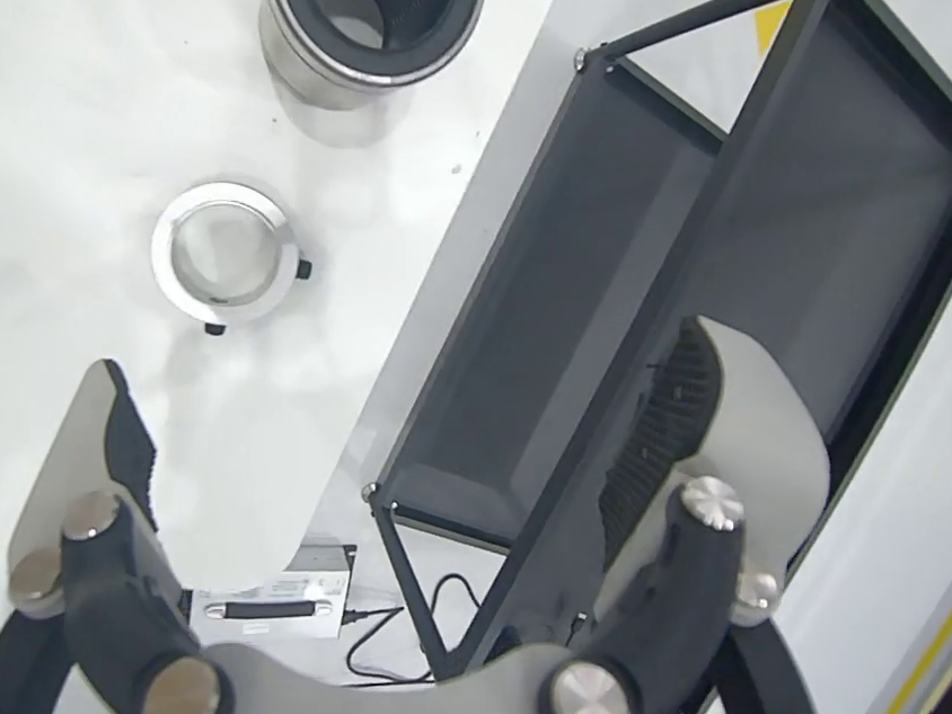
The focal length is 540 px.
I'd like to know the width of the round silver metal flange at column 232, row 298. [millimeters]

50 millimeters.

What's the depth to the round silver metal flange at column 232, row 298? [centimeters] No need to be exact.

20 centimeters.

